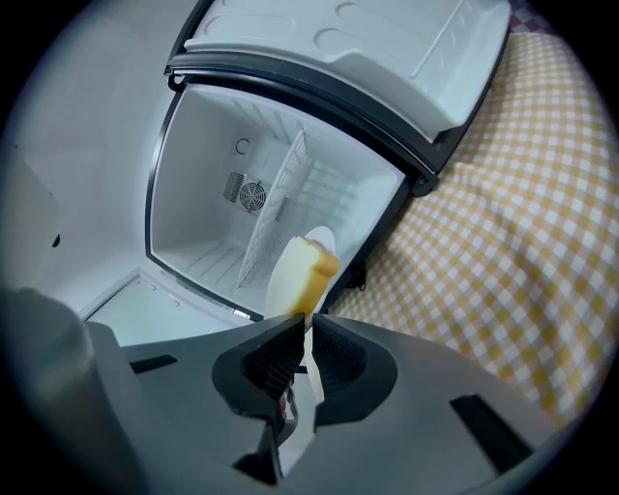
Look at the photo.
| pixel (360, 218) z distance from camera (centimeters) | 27 |
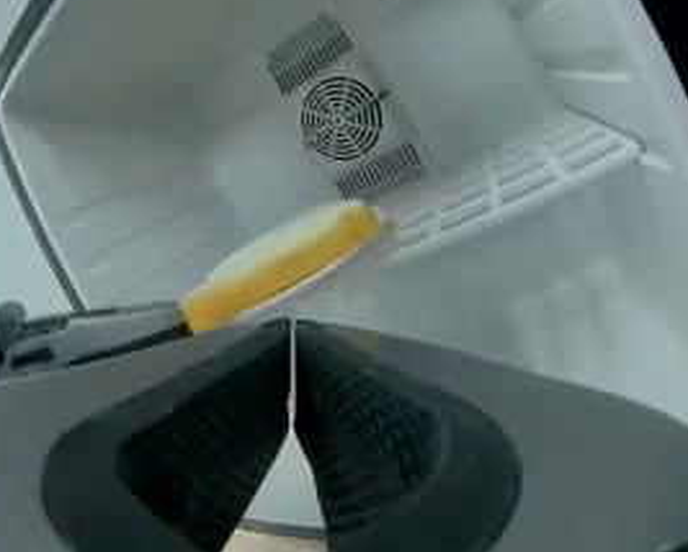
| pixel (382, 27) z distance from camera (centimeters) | 29 |
